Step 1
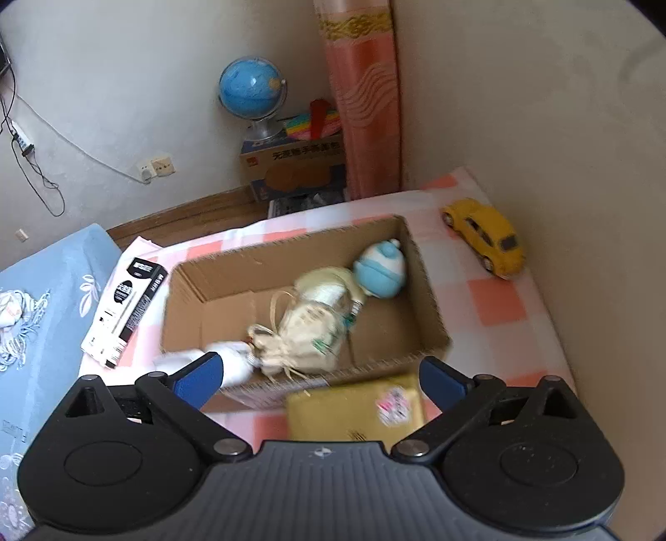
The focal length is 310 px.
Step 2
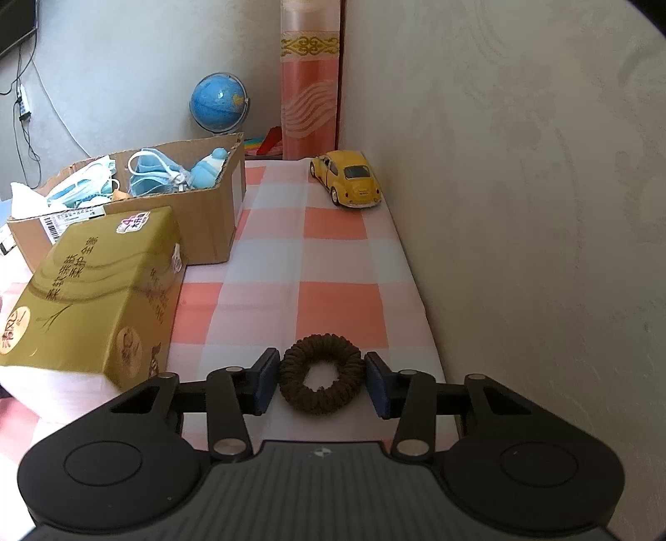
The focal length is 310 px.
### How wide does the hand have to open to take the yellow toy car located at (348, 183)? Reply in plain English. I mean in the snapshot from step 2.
My estimate is 5.0 centimeters.

